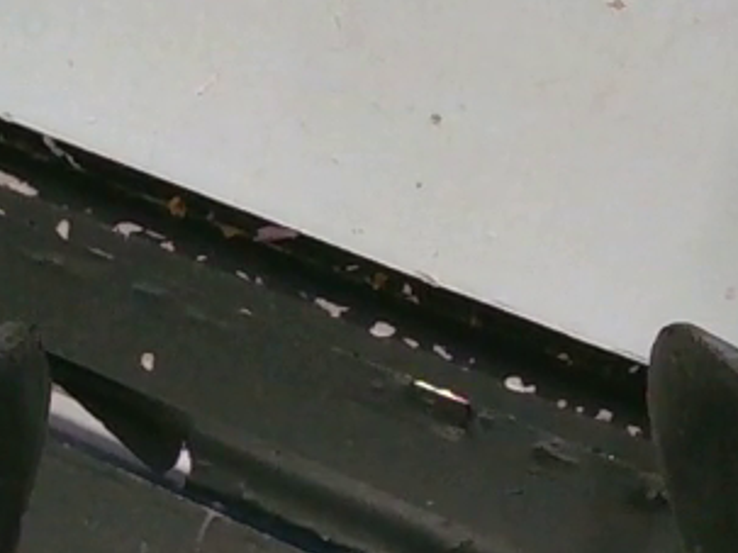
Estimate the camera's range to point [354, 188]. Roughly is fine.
9 inches
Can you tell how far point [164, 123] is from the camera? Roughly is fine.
10 inches
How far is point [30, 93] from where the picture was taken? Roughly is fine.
10 inches
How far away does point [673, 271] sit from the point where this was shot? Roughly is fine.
9 inches
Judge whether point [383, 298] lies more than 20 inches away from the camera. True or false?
False
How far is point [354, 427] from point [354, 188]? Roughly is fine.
2 inches
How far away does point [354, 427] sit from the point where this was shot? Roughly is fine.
10 inches
